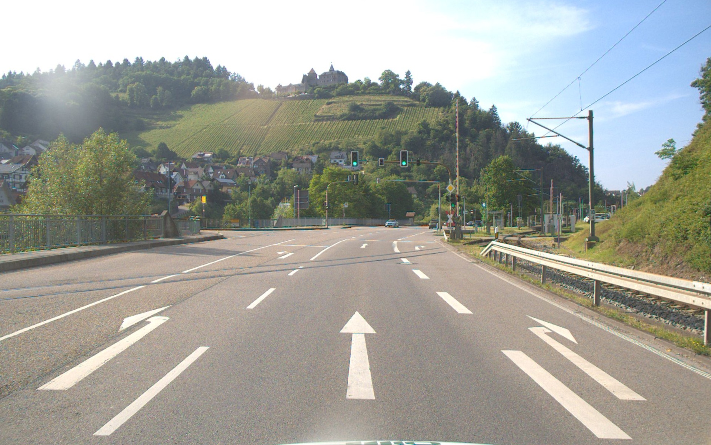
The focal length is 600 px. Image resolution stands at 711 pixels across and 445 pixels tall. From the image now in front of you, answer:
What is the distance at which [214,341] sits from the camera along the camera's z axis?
7549mm

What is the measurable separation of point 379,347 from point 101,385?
3.23 meters

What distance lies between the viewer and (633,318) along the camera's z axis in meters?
10.5

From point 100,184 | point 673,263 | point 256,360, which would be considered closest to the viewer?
point 256,360

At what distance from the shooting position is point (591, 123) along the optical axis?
3378 cm

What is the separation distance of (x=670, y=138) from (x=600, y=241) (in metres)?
17.3

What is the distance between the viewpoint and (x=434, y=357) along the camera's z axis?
6882mm

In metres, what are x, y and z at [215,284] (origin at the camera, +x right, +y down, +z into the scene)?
(-3.35, 1.44, 13.73)

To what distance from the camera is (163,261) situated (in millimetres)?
20764

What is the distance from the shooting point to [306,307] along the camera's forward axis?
421 inches

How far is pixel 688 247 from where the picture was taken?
21.3 m

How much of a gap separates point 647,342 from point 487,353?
2.70 meters

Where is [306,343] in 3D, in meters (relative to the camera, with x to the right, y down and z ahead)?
(-0.69, 1.50, 7.57)

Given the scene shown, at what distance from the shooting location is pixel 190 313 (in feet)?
31.4

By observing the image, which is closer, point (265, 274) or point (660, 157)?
point (265, 274)

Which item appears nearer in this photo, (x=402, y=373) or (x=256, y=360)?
(x=402, y=373)

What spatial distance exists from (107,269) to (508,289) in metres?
11.3

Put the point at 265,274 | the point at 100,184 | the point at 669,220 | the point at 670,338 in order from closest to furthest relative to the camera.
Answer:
the point at 670,338 < the point at 265,274 < the point at 669,220 < the point at 100,184

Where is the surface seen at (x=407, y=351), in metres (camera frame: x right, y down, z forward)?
(0.56, 1.52, 7.19)

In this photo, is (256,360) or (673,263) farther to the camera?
(673,263)

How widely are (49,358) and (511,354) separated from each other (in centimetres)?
524

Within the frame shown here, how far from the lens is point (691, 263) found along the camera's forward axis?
20062 mm

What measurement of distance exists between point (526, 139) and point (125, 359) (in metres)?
30.9
